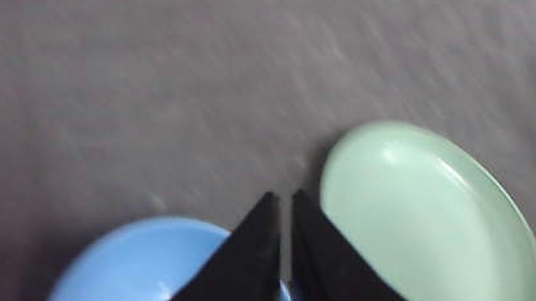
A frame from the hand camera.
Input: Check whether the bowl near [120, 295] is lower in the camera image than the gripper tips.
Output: yes
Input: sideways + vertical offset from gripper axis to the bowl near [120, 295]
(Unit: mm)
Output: left: 97mm / down: 174mm
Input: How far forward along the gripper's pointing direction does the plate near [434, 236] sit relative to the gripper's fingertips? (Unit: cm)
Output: roughly 29.9cm
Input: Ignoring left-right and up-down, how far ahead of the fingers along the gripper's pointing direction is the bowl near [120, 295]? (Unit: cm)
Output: roughly 17.2cm
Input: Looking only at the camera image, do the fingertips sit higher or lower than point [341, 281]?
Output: higher
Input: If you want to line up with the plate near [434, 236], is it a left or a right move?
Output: right
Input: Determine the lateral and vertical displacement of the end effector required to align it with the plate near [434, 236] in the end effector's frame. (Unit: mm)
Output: right: 120mm / down: 227mm
